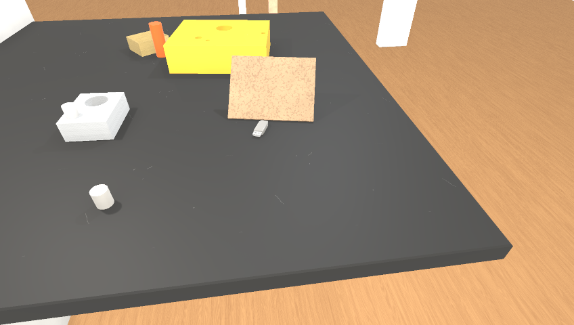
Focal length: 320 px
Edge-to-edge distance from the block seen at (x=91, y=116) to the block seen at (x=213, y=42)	15.9 cm
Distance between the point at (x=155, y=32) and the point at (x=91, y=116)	33.1 cm
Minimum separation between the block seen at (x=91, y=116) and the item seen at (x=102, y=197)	14.1 cm
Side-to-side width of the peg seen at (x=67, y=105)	1.9 cm
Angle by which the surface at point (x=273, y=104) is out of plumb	45 deg
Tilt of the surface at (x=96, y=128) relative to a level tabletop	90 deg
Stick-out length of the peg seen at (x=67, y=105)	2.0 cm
